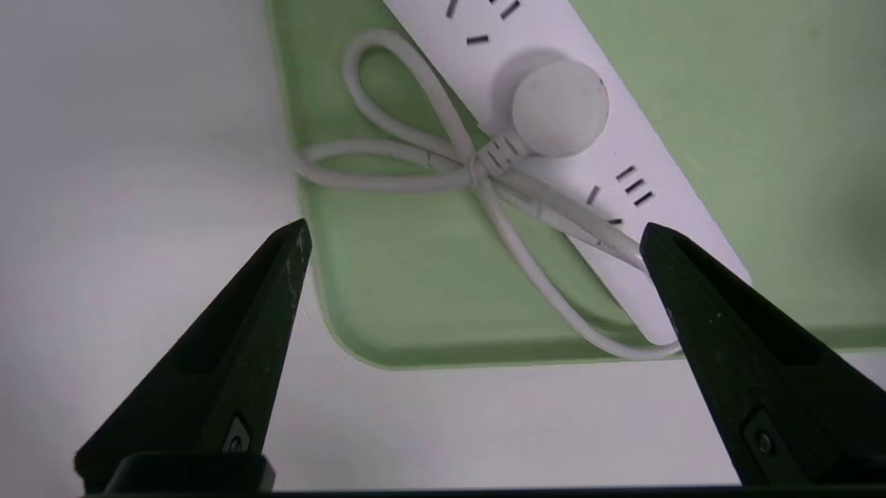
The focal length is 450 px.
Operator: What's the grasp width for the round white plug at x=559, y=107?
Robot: 3.1 cm
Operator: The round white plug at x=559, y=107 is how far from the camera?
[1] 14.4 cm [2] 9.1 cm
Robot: 1
